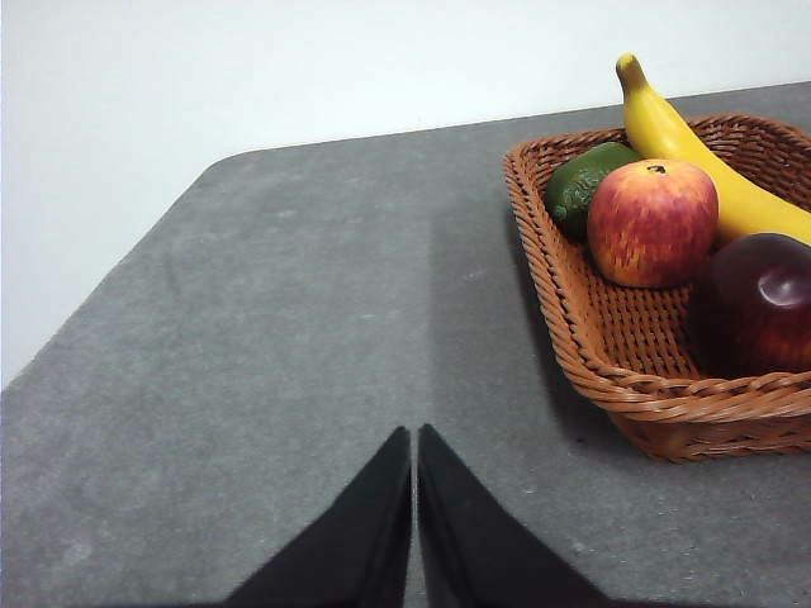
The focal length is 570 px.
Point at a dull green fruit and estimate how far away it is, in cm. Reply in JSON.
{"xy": [586, 184], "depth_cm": 37.2}
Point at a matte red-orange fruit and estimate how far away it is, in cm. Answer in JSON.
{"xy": [653, 222], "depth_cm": 30.7}
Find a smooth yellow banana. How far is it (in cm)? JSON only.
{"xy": [691, 145], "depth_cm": 37.1}
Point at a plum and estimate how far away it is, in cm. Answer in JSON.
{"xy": [759, 305], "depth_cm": 23.0}
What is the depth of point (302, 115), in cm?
70.1
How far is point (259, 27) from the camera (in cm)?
65.2
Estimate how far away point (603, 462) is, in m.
0.254
